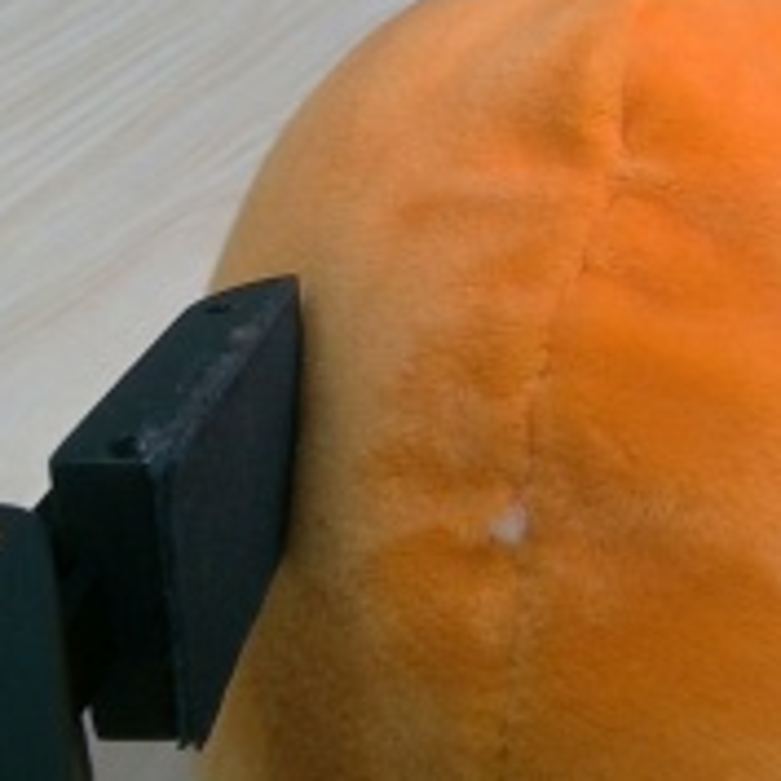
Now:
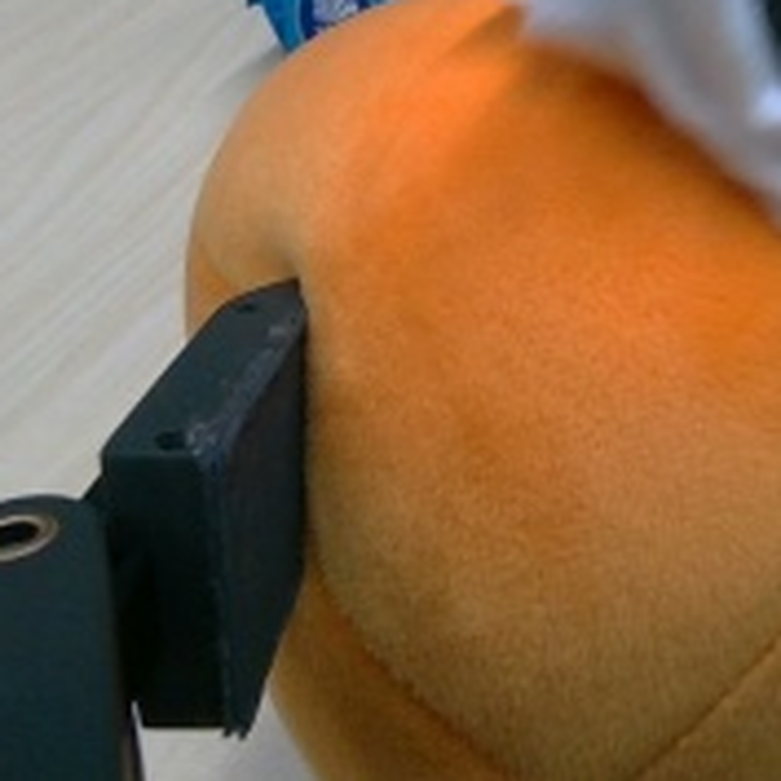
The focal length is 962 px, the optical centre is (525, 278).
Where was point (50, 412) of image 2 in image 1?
[108, 181]
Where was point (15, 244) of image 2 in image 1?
[41, 18]
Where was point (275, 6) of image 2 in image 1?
out of view
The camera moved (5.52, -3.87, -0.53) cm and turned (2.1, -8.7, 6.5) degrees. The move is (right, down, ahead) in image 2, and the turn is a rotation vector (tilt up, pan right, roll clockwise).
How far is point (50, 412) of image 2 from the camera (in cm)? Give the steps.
Same point in image 1: (108, 181)
Lens distortion: small
With the camera's turn undone = (108, 181) rotated by (-2.1, 8.7, -6.5) degrees = (267, 258)
Shift in x = 267 − 50 = 217 px
Pixels from centre = 267 − 525 = -258 px
Depth = (focal length × move right − pixels from centre × move ahead) / shift = (962 × 5.52 − (-258) × (-0.53)) / 217 = (5310.24 − 136.74) / 217 = 5173.5 / 217 = 23.8 cm
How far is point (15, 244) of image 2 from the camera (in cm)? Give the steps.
Same point in image 1: (41, 18)
Lens distortion: small
With the camera's turn undone = (41, 18) rotated by (-2.1, 8.7, -6.5) degrees = (193, 115)
Shift in x = 193 − 15 = 178 px
Pixels from centre = 193 − 525 = -332 px
Depth = (focal length × move right − pixels from centre × move ahead) / shift = (962 × 5.52 − (-332) × (-0.53)) / 178 = (5310.24 − 175.96) / 178 = 5134.28 / 178 = 28.8 cm
